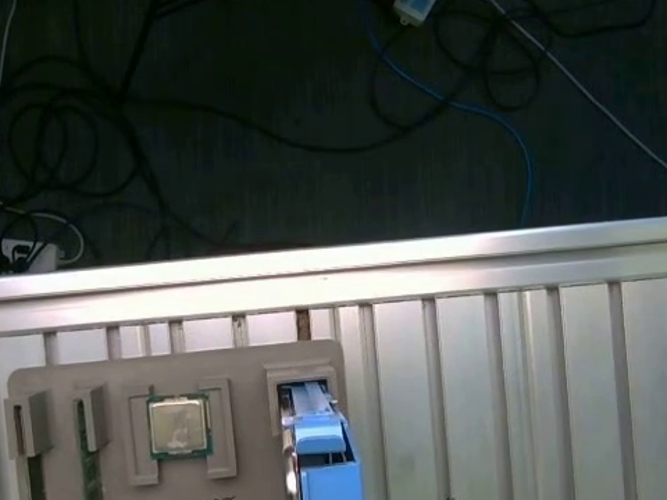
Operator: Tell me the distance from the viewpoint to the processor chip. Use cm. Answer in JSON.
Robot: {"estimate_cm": 32.3}
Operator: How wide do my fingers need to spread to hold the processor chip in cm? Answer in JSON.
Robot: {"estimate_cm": 3.5}
